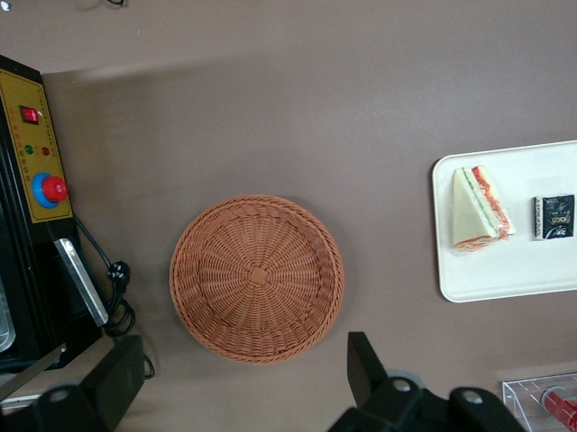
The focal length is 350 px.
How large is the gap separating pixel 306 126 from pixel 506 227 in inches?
13.95

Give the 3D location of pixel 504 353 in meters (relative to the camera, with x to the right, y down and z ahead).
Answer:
(0.399, 0.249, 0.650)

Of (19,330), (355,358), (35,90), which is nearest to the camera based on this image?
(355,358)

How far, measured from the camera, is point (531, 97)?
0.594m

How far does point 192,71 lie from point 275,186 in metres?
0.243

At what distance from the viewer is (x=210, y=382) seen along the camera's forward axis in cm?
66.7

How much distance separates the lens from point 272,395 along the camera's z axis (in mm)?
668

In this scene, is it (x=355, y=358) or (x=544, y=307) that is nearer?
(x=355, y=358)

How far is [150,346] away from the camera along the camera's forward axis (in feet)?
2.165

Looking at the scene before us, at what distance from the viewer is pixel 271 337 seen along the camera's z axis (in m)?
0.626

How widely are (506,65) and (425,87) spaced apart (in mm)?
139

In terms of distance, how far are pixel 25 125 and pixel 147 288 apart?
32.7cm

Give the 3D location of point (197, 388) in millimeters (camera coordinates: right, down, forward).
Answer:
(-179, 323, 669)

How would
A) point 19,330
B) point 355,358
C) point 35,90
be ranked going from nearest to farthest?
point 355,358 → point 19,330 → point 35,90

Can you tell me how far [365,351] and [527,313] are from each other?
66.7cm

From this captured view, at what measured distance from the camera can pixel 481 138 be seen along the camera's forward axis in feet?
1.980

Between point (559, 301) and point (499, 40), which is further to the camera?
point (559, 301)

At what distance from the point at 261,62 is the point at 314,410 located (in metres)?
0.649

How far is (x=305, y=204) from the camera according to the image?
2.040 ft

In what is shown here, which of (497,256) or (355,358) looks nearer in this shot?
(355,358)

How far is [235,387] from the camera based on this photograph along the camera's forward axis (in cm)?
66.7

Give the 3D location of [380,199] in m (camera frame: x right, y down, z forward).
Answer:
(0.159, -0.038, 0.619)

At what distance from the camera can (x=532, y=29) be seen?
0.581 m
